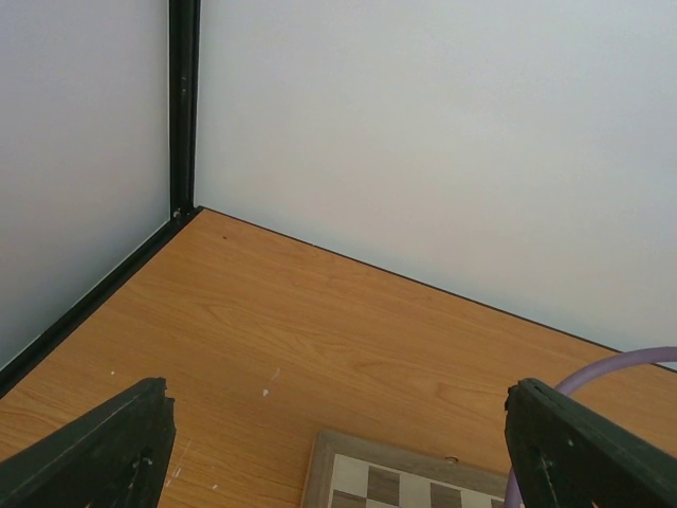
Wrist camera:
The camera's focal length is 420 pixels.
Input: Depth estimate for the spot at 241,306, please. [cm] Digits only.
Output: 54.0
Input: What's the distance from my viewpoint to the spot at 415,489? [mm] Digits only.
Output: 383
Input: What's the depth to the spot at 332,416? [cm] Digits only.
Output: 44.9
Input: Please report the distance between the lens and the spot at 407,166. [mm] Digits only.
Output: 592
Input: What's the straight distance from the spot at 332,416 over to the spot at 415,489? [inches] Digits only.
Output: 4.3
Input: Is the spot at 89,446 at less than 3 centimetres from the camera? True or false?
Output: false
